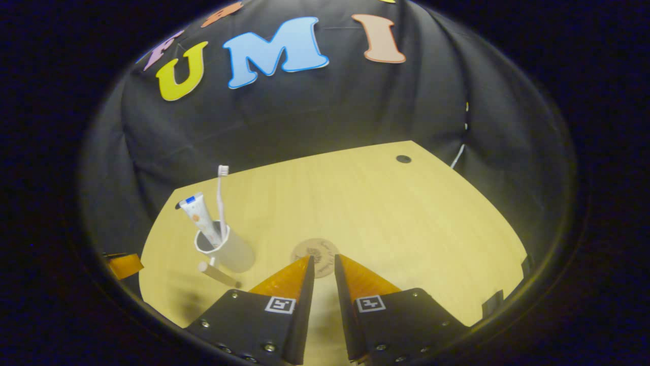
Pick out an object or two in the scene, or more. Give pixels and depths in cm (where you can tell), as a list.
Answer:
- cup (228, 250): 24.2 cm
- tube (199, 215)
- brush (221, 195)

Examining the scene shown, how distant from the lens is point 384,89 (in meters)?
0.46

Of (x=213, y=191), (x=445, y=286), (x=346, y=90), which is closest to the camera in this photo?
(x=445, y=286)

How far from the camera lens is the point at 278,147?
59.8cm

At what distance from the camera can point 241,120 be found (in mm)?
485

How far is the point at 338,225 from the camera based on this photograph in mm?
363

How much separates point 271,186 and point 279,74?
42.6 centimetres

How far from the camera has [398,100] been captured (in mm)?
492

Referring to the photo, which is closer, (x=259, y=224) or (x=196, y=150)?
(x=259, y=224)

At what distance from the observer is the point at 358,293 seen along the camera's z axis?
83 mm

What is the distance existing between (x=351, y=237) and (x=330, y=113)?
18.68 inches

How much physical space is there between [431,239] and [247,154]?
2.212 ft

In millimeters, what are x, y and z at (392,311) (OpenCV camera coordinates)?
(35, 62, 57)

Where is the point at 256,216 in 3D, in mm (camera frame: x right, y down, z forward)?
(-168, 52, 421)

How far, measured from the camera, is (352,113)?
0.53 meters

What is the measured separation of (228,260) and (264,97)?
538 millimetres

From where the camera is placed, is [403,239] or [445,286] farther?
[403,239]

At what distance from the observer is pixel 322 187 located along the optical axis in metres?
0.48
